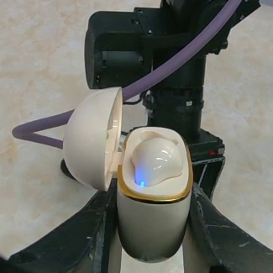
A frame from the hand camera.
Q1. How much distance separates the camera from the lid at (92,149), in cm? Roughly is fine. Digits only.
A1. 10

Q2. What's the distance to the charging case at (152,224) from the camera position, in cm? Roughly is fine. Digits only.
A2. 10

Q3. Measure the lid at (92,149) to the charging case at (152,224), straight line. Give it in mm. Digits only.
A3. 27

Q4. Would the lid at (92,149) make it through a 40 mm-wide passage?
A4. yes

